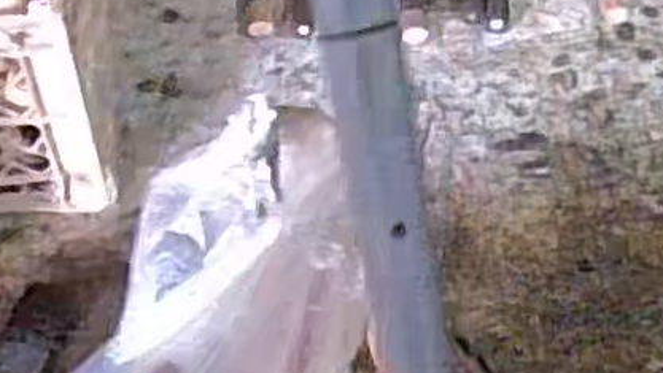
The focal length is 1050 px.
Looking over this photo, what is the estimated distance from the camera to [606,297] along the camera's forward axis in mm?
526

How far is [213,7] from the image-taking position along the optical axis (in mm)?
655

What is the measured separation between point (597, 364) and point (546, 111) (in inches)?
6.32

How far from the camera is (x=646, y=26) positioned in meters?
0.635

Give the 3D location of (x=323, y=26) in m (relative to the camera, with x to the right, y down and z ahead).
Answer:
(-0.004, -0.097, 0.632)

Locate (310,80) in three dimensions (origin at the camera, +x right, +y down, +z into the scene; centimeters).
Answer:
(-1.2, -6.3, 62.1)

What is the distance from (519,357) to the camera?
506 mm

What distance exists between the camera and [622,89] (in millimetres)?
608

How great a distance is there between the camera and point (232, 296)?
31.3cm

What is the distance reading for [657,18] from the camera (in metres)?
0.638

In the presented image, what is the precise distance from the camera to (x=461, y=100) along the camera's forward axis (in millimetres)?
603

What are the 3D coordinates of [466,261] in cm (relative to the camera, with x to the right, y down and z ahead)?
(7.0, 3.9, 54.4)

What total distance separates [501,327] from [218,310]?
24.2 centimetres

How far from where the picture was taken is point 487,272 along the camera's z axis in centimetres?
54.1
